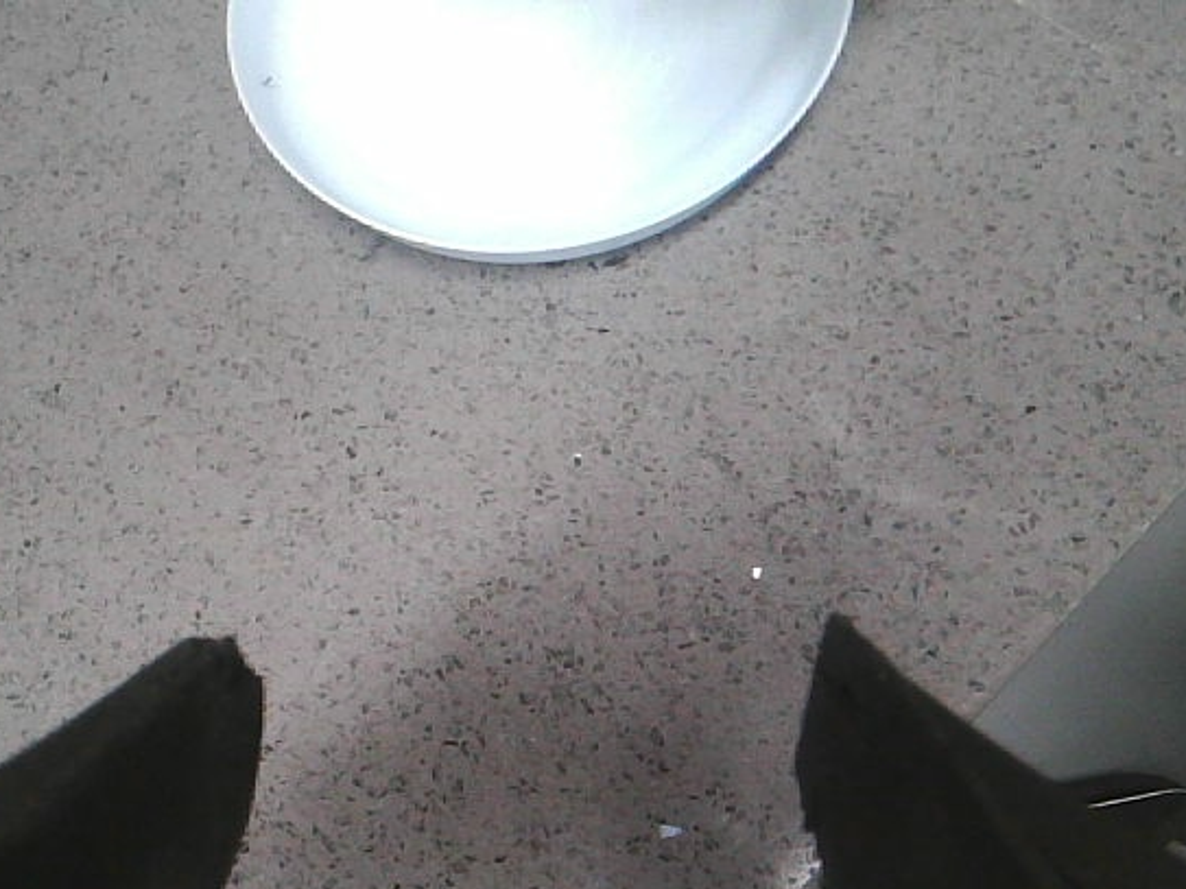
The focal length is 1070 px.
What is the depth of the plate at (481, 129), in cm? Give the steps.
True span ≈ 15.0 cm
Edges: (258, 131), (787, 131)
Apparent span = 787 − 258 = 529 px
Distance from the camera = focal length × true span ÷ apparent span = 1070 × 15.0 ÷ 529 = 30.3 cm
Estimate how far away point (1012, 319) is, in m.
0.283
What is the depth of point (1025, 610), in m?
0.257
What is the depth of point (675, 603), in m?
0.266
